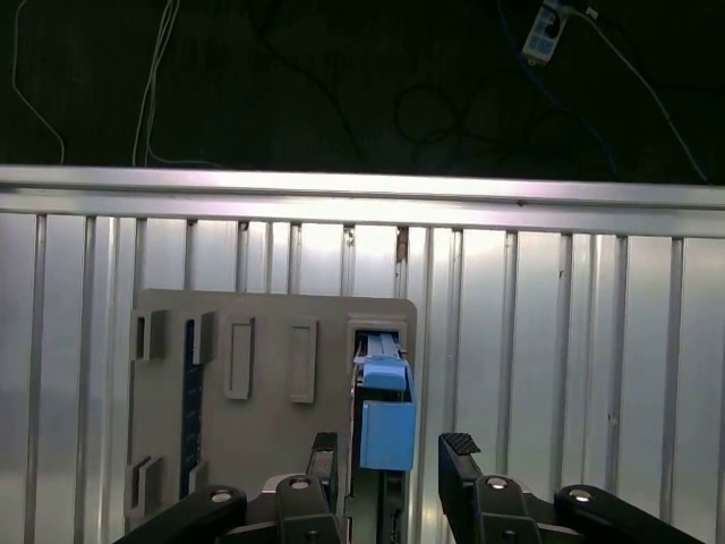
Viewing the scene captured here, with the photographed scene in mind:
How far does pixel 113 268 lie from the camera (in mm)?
343

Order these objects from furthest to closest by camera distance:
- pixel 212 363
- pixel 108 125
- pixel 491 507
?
pixel 108 125 > pixel 212 363 > pixel 491 507

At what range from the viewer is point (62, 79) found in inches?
48.31

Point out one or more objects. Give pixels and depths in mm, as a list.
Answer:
- holder [261,340]: 328 mm

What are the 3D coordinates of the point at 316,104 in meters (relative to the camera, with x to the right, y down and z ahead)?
(-0.116, -0.458, 1.179)

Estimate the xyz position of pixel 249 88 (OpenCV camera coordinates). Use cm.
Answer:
(-29.5, -50.5, 119.1)

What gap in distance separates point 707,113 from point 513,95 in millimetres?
495

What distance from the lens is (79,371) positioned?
342 mm

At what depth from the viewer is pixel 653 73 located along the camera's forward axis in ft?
3.735

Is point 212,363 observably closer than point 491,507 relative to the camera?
No

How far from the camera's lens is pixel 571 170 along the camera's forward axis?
114.8 cm

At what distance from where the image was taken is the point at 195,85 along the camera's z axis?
1.201 metres

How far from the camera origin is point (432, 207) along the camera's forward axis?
1.095 ft

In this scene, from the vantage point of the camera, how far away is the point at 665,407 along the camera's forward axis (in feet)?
1.065

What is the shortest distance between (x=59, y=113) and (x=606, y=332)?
1441mm

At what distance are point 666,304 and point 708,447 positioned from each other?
10.8 centimetres

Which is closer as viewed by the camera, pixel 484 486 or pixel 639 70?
pixel 484 486

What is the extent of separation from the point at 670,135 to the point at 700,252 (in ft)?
3.409
